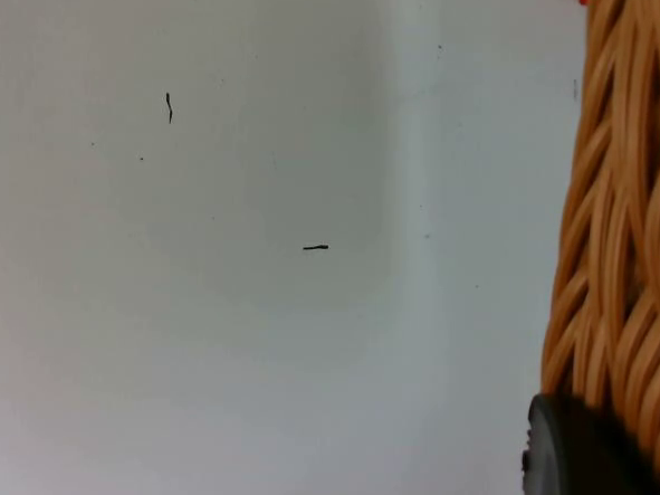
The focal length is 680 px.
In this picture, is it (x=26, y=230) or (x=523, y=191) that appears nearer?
(x=26, y=230)

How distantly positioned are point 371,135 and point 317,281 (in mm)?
82

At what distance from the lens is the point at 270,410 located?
1.187ft

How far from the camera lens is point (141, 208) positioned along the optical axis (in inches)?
12.69

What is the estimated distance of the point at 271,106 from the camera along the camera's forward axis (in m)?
0.34

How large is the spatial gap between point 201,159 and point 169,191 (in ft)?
0.07

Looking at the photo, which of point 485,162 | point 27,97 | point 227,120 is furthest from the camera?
point 485,162

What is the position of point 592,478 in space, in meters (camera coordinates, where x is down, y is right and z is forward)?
(0.031, 0.036, 0.093)

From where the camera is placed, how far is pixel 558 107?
40.6 centimetres

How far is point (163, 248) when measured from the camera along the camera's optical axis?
329 millimetres

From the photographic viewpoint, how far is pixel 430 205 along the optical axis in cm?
38.2

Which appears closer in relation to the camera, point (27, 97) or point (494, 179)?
point (27, 97)

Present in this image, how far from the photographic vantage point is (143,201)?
1.057 ft

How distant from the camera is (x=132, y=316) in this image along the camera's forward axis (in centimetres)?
32.8

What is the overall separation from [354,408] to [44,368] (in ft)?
0.53

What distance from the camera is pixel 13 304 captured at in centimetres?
30.7

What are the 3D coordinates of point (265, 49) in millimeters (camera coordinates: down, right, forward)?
(-96, -31, 334)

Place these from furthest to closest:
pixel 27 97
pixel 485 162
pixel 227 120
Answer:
pixel 485 162 > pixel 227 120 > pixel 27 97

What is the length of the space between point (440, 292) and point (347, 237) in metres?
0.07

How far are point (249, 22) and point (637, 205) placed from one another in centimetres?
26.7

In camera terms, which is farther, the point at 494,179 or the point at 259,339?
the point at 494,179

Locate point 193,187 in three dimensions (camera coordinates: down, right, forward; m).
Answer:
(-0.029, -0.065, 0.330)

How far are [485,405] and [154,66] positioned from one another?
0.27 meters
